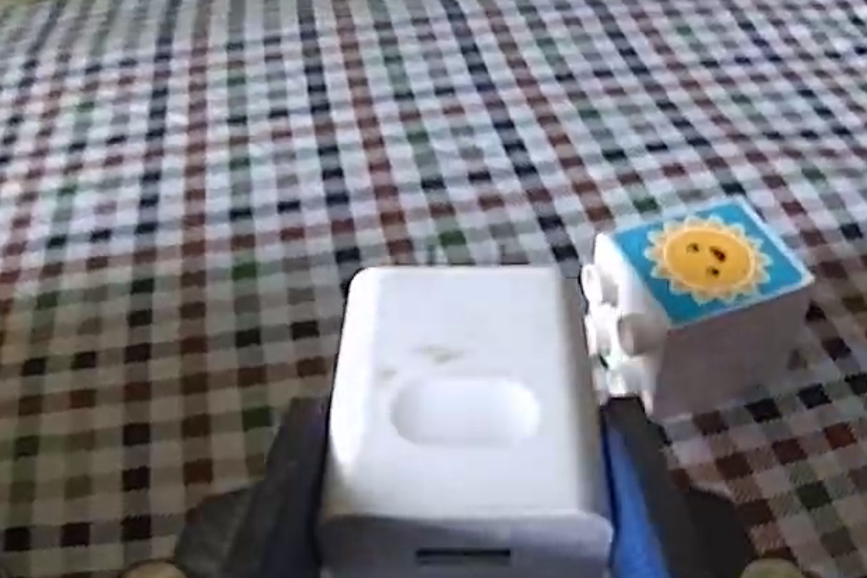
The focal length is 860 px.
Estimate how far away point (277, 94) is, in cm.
28.6
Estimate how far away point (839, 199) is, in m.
0.236
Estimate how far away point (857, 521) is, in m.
0.157
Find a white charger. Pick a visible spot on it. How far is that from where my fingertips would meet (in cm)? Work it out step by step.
Where the fingertips would meet: at (461, 428), depth ≈ 13.1 cm
White charger: at (460, 458), depth ≈ 10.5 cm
Forward = object depth − fingertip depth = 10.5 − 13.1 = -2.6 cm
Right of the fingertips ≈ 0.0 cm
Down from the fingertips ≈ -0.3 cm
Total distance = √(forward² + right² + down²) = √((-2.6)² + 0.0² + (-0.3)²) = 2.6 cm
